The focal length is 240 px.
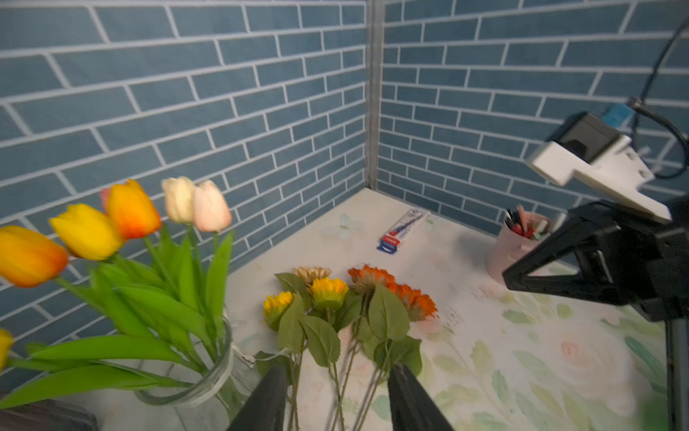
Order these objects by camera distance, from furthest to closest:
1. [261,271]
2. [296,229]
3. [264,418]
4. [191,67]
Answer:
[296,229]
[261,271]
[191,67]
[264,418]

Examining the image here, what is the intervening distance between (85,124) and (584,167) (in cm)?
56.8

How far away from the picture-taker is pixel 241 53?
1.463ft

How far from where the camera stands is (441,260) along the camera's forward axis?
0.564 metres

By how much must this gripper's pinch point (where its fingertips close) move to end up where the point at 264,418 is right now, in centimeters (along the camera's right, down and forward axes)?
(-2.0, -0.1, -2.8)

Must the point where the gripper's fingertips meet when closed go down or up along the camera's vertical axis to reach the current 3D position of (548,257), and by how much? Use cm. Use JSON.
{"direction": "up", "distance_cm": 2.7}

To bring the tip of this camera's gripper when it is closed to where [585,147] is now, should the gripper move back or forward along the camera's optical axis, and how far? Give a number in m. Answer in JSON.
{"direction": "forward", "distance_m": 0.077}

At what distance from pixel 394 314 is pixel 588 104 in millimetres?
510

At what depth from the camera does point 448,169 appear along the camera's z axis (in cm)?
68.4

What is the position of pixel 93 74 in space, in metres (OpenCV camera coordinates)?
(-0.334, -0.199, 0.330)

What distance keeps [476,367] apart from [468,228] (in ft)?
1.162

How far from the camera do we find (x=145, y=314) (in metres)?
0.236

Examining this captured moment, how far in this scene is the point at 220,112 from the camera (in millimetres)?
457

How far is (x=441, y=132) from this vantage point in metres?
0.651

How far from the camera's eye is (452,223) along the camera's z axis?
2.176 ft

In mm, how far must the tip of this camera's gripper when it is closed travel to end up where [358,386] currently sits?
329

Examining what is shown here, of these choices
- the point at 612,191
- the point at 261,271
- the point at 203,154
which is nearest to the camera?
the point at 612,191

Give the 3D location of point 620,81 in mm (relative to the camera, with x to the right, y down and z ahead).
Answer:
(481, -235, 411)

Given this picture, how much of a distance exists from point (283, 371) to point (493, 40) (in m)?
0.675

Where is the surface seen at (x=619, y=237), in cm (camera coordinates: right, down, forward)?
(20.9, 0.6, 17.8)

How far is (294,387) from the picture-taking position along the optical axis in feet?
1.180

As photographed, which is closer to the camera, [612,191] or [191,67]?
[612,191]

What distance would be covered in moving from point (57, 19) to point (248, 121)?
258mm

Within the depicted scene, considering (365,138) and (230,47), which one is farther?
(365,138)

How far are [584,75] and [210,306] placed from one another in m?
0.686

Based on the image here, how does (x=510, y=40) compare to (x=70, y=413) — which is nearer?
(x=70, y=413)

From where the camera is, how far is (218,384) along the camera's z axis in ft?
0.740
